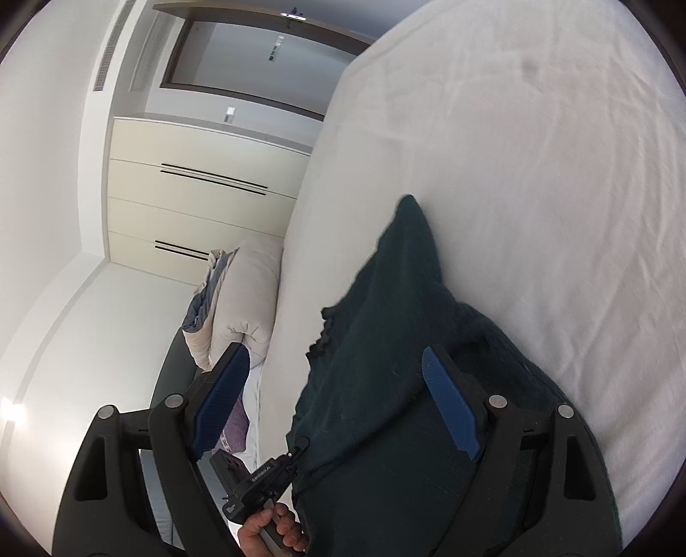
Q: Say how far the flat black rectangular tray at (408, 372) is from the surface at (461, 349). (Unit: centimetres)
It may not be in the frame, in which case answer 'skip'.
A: skip
Q: Camera-to-surface at (182, 205) range, in centimetres?
A: around 219.2 cm
Q: Where in the image can you see the sweater? It may not be in the frame, in which case answer 'skip'.
A: (377, 386)
Q: The surface at (329, 216) or the surface at (168, 116), farther from camera?
A: the surface at (168, 116)
